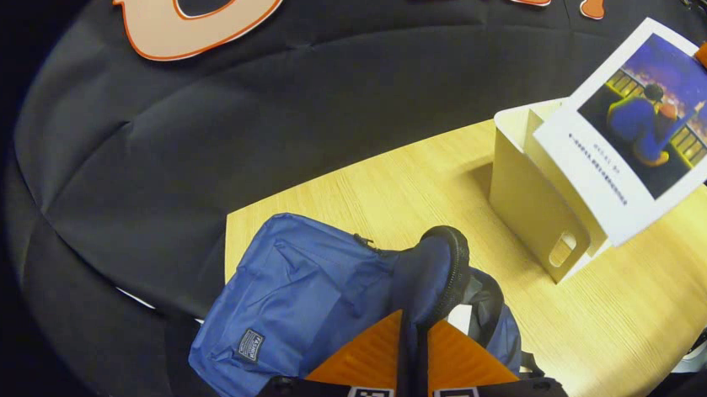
Q: How far from the camera would you say the spot at pixel (380, 360) is? Round it.
A: 9 cm
Q: Find the real distance, not the image one, between the blue nylon schoolbag at (305, 296) and the spot at pixel (554, 347). Round it.
A: 35 cm
Q: Please determine whether the spot at pixel (290, 23) is closer to the camera than the spot at pixel (562, 317).
A: no
Q: Which has the larger depth value, the spot at pixel (506, 371) or the spot at pixel (554, 347)?
A: the spot at pixel (554, 347)
Q: How far away does the blue nylon schoolbag at (305, 296) sit from the point where this was shot? Round it.
A: 32 cm
Q: Can you tell how far the spot at pixel (551, 79) is from the camera? Round it.
A: 53 cm
Q: Give me the depth of the spot at pixel (266, 24). Round it.
A: 32 cm
Q: Can you measure the spot at pixel (506, 371) to the spot at pixel (562, 317)? Round it.
A: 33 cm
